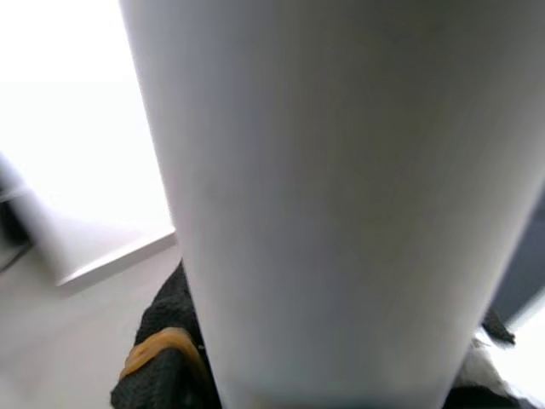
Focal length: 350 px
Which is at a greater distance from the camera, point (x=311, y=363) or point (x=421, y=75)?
Point (x=311, y=363)
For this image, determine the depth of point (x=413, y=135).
Roughly 4 centimeters
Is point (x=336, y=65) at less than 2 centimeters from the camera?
No
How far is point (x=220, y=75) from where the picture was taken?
Roughly 4 centimeters
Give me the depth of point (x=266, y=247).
Roughly 5 centimeters
